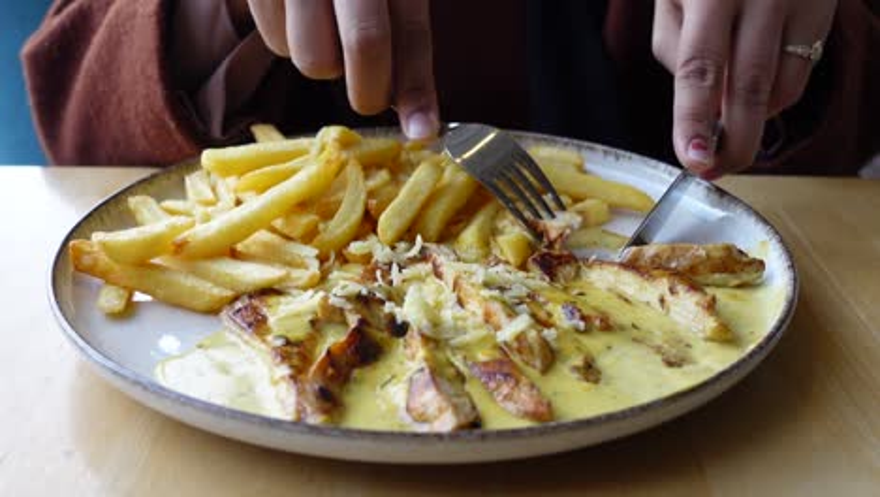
Would you mind estimating how wide the french fry seen at [258, 209] is? [m] No need to be exact. About 0.01 metres
How big is the pile of french fries seen at [318, 215] along its longest side? [m] No need to be exact. About 0.23 metres
Bigger object, the food on plate seen at [420, 288] or the french fry seen at [258, 209]? answer pls The food on plate
